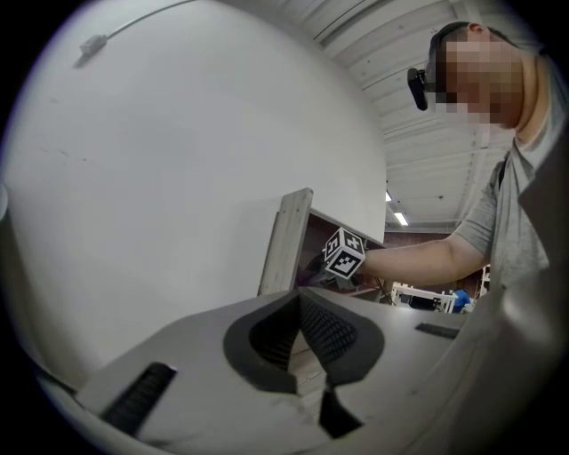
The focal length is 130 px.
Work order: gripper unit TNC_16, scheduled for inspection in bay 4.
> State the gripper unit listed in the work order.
TNC_16
> Farther one, point 404,198 or point 268,171?
point 404,198
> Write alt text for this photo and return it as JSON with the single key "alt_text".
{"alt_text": "Fisheye view past a dark gripper of a person reaching beside a cube with black-and-white markers, near a pale wall."}
> The pale wall seen at 178,160 is how far from the camera? In meters, please.
0.254 m
> the depth at point 276,183? In meters, please.
0.411 m
> What's the depth to point 383,124? In meters, please.
1.308 m
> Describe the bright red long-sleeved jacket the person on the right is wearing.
The person is not wearing a red long-sleeved jacket but a grey short-sleeved top.
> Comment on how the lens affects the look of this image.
The wide fisheye lens bends straight lines and leaves the corners of the image dark.
